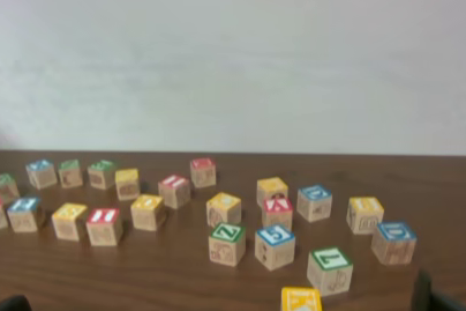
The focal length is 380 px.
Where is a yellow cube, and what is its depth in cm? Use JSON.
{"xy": [224, 205], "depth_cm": 42.1}
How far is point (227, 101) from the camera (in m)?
0.598
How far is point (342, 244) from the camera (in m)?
0.406
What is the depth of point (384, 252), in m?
0.375
